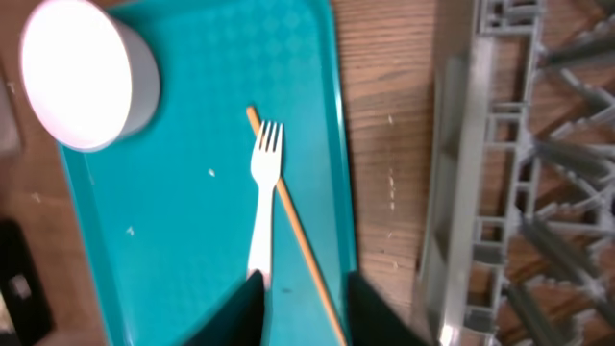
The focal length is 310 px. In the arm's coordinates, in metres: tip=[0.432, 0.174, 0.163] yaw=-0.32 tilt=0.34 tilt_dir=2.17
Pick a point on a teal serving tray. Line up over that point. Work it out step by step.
Teal serving tray: at (165, 191)
Going straight down, the gripper lands at: (362, 170)
Offset right in the image: about -0.193 m
Offset up in the image: about -0.034 m
Image right, in the arm's axes = (cos(yaw), sin(yaw)) = (cos(-0.32), sin(-0.32)) = (0.949, -0.315)
Image up, in the arm's axes = (-sin(yaw), cos(yaw)) = (0.315, 0.949)
Move = offset right * image right + offset up * image up = -0.193 * (0.949, -0.315) + (-0.034) * (0.315, 0.949) = (-0.194, 0.029) m
Goal = tip + move = (0.432, 0.174) + (-0.194, 0.029) = (0.238, 0.203) m
Length of the move = sqrt((-0.194)^2 + 0.029^2) = 0.196 m
Already lined up (within 0.02 m)? 0.196 >= 0.02, so no
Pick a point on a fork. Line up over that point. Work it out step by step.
Fork: at (267, 152)
Going straight down, the gripper lands at: (362, 170)
Offset right in the image: about -0.081 m
Offset up in the image: about 0.011 m
Image right, in the arm's axes = (cos(yaw), sin(yaw)) = (cos(-0.32), sin(-0.32)) = (0.949, -0.315)
Image up, in the arm's axes = (-sin(yaw), cos(yaw)) = (0.315, 0.949)
Move = offset right * image right + offset up * image up = -0.081 * (0.949, -0.315) + 0.011 * (0.315, 0.949) = (-0.073, 0.036) m
Goal = tip + move = (0.432, 0.174) + (-0.073, 0.036) = (0.359, 0.210) m
Length of the move = sqrt((-0.073)^2 + 0.036^2) = 0.081 m
Already lined up (within 0.02 m)? 0.081 >= 0.02, so no
